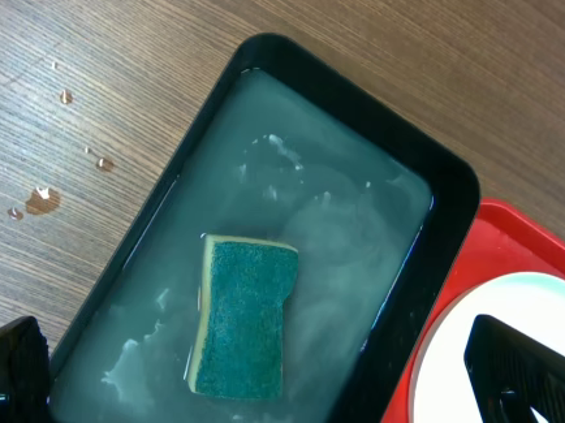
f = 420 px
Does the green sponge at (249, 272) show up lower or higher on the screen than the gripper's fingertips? higher
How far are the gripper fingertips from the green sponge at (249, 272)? 15.4cm
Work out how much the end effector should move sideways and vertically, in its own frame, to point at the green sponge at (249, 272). 0.4cm to the left / 8.1cm down
